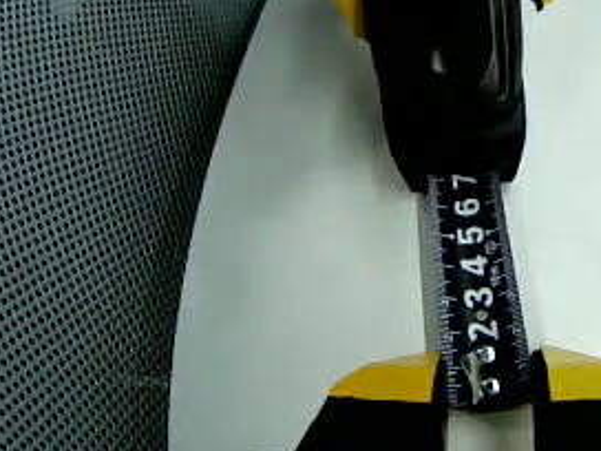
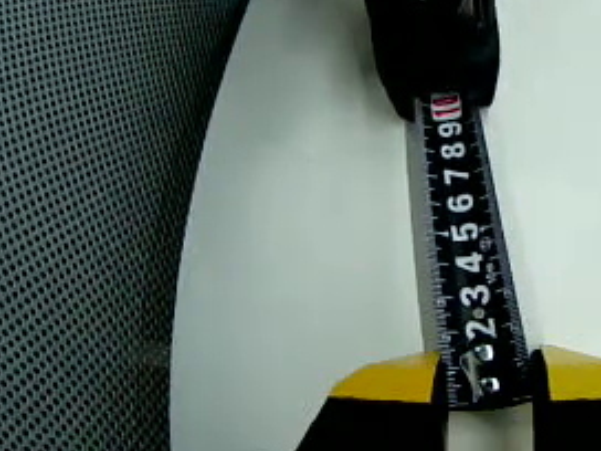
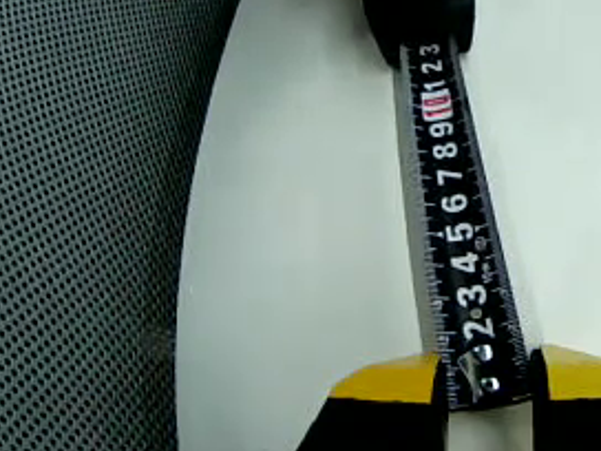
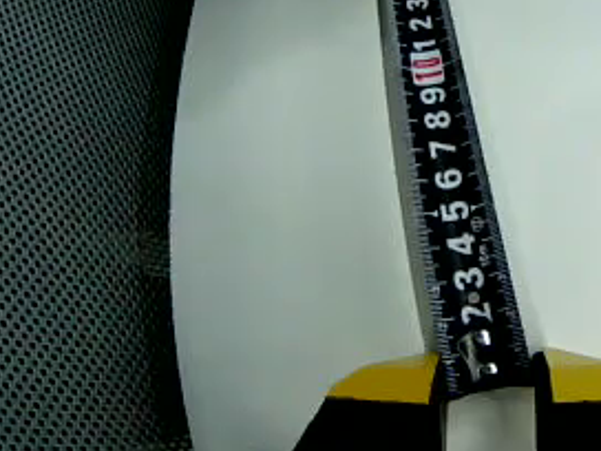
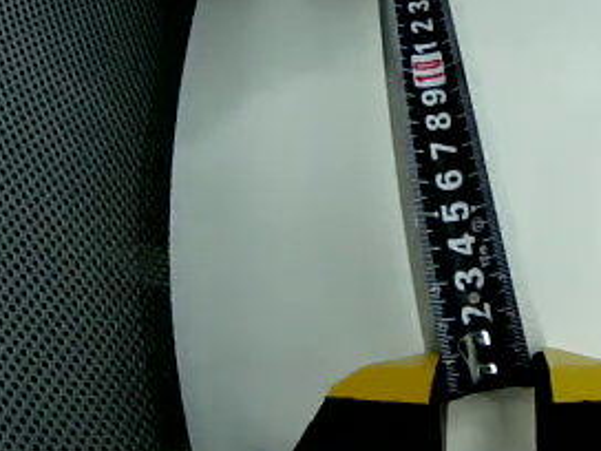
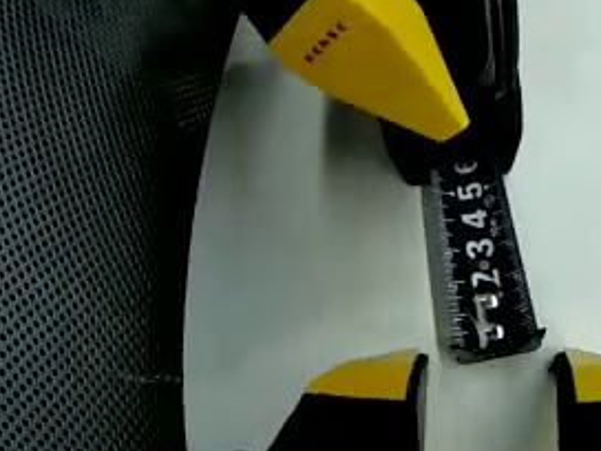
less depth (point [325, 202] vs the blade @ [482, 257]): The blade @ [482, 257].
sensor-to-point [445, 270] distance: 12.9 centimeters.
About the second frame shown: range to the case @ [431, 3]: 12.6 centimeters.
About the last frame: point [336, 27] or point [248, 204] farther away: Point [248, 204].
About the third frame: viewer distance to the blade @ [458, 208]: 13.8 centimeters.
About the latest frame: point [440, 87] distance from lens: 10.0 centimeters.
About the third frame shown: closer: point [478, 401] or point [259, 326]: Point [478, 401].
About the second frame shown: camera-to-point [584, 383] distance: 7.7 centimeters.
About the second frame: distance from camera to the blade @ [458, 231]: 13.5 centimeters.
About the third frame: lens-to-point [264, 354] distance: 15.4 centimeters.
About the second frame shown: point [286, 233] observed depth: 16.9 centimeters.
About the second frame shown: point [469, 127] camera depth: 14.6 centimeters.
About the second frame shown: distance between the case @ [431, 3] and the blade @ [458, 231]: 7.0 centimeters.
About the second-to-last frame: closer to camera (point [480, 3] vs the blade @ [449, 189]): The blade @ [449, 189].
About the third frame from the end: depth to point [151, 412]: 17.0 centimeters.
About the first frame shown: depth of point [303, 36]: 22.3 centimeters.
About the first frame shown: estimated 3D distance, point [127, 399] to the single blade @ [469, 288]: 13.8 centimeters.
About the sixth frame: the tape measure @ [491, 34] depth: 10.3 centimeters.
